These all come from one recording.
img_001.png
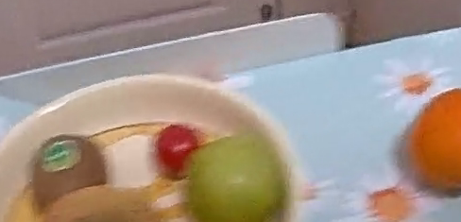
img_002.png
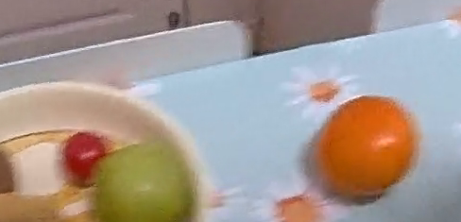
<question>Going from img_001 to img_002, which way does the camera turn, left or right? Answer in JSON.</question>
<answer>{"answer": "right"}</answer>
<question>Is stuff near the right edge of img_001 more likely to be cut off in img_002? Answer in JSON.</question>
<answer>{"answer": "no"}</answer>
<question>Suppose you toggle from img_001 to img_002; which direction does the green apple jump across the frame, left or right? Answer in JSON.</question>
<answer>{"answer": "left"}</answer>
